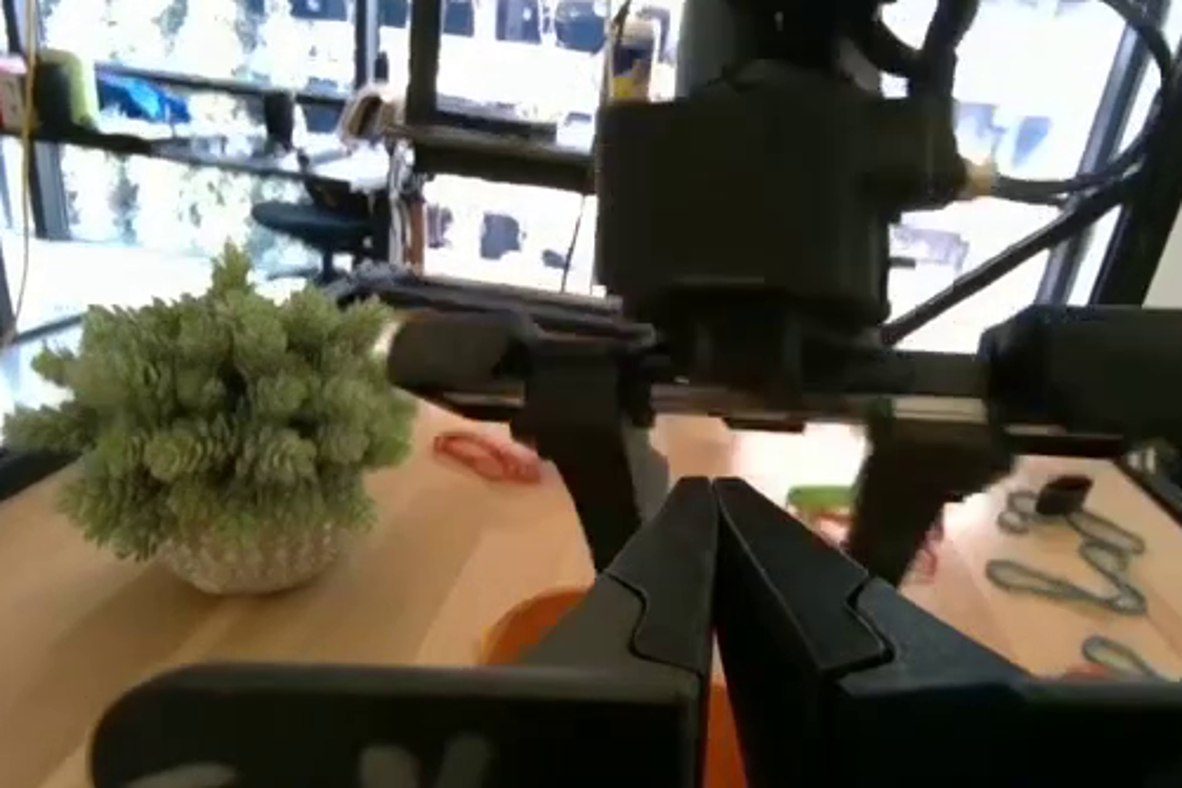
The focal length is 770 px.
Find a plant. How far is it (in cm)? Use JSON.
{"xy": [232, 416], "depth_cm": 29.8}
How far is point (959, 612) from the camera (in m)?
0.41
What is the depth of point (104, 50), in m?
3.04
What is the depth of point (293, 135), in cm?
229.3
